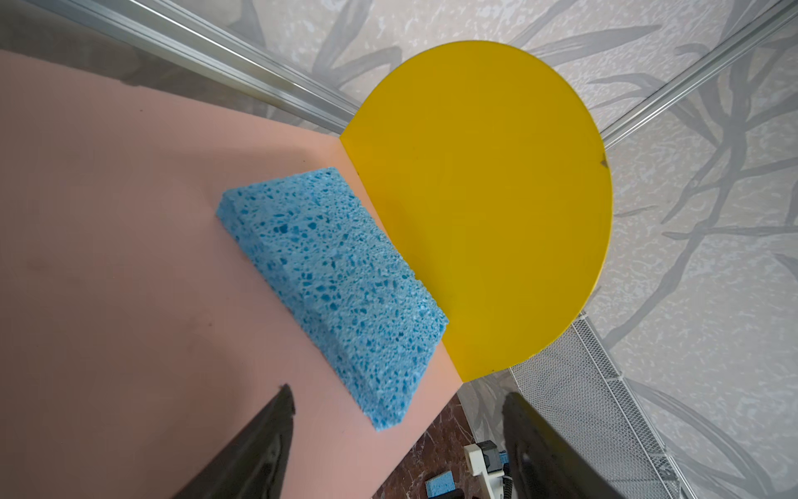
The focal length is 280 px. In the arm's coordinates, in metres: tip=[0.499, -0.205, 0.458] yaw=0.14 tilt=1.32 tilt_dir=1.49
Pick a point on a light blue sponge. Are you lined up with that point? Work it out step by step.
Light blue sponge: at (303, 227)
Going straight down, the gripper lands at: (333, 435)
Offset right in the picture: about -0.041 m
Offset up in the picture: about 0.075 m
Picture right, in the arm's axes = (cos(yaw), sin(yaw)) = (cos(0.14), sin(0.14)) = (0.990, 0.140)
Picture up, in the arm's axes = (-sin(yaw), cos(yaw)) = (-0.140, 0.990)
Move = offset right * picture right + offset up * picture up = -0.041 * (0.990, 0.140) + 0.075 * (-0.140, 0.990) = (-0.051, 0.069) m
Goal = tip + move = (0.499, -0.205) + (-0.051, 0.069) = (0.448, -0.136) m
Distance to move = sqrt((-0.051)^2 + 0.069^2) = 0.086 m
Lined up (within 0.02 m)? 0.086 >= 0.02, so no
